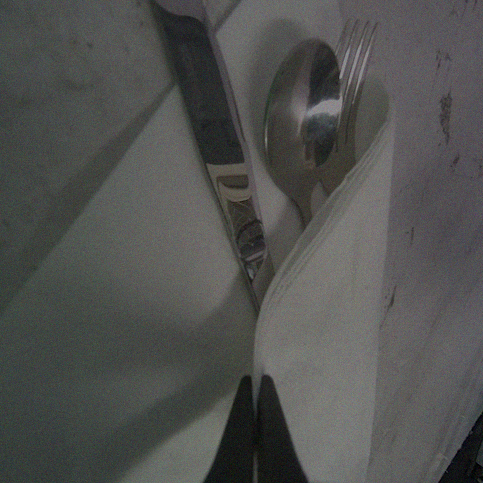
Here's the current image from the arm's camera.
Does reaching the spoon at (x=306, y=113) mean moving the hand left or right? Right.
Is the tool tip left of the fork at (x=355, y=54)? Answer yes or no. yes
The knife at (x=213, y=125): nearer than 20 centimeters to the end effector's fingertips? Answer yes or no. yes
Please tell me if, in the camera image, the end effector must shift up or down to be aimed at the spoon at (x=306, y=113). Up, toward the spoon at (x=306, y=113).
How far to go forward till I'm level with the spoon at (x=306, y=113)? 3.3 centimeters in the pointing direction.
